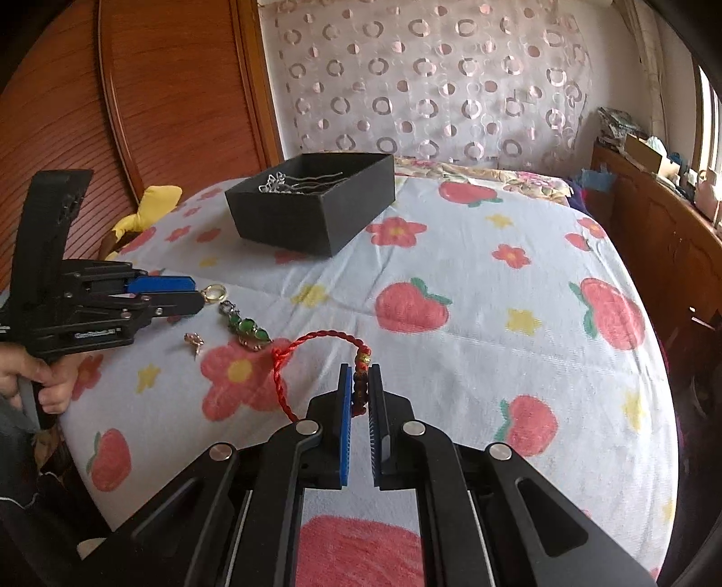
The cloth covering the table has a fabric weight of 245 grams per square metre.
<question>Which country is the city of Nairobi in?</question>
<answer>Nairobi is in Kenya.</answer>
<question>Compare the depth of the spot near (149, 208) and point (518, 213). Which is farther?</question>
<answer>spot near (149, 208)</answer>
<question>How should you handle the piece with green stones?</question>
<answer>Grip it gently, without squeezing the stones</answer>
<question>Let me know the depth of point (571, 439). (in cm)</question>
<answer>10.0</answer>
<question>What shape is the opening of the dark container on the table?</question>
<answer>Rectangular</answer>
<question>In this picture, how far from the camera is the black box near (316, 211), in cm?</question>
<answer>19.6</answer>
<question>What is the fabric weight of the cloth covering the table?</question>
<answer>245 grams per square metre</answer>
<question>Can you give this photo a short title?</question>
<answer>Sorting Jewelry on a Fruit-Print Cloth</answer>
